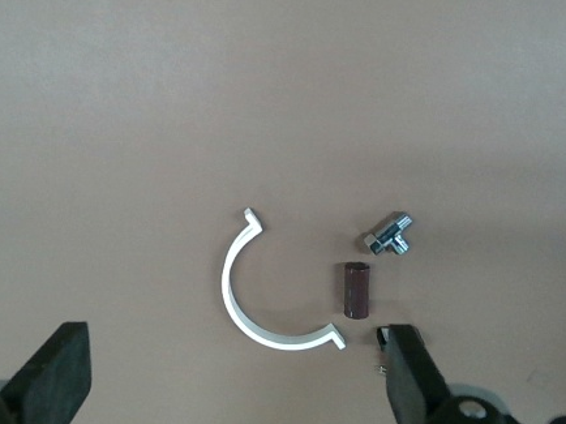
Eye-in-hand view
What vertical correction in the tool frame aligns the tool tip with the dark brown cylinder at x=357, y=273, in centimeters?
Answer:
10.3 down
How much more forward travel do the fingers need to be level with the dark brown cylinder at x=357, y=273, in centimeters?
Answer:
41.3
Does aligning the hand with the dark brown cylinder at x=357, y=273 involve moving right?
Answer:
yes
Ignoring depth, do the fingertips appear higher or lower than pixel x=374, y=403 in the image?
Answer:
higher
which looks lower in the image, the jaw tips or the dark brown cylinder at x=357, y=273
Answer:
the jaw tips
